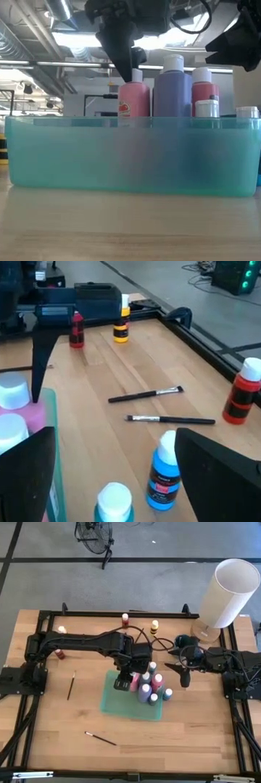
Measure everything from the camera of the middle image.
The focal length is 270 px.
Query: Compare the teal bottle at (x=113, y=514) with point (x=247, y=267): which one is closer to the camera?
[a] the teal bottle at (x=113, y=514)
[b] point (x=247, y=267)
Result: [a] the teal bottle at (x=113, y=514)
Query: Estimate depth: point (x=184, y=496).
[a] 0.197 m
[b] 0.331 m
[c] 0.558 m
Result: [b] 0.331 m
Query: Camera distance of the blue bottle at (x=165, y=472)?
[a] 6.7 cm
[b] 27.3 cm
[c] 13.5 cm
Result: [b] 27.3 cm
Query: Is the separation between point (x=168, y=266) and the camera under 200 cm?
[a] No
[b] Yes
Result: [a] No
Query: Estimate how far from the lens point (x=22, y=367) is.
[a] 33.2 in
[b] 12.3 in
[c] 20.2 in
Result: [c] 20.2 in
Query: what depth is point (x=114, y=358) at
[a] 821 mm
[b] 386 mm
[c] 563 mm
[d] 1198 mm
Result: [c] 563 mm
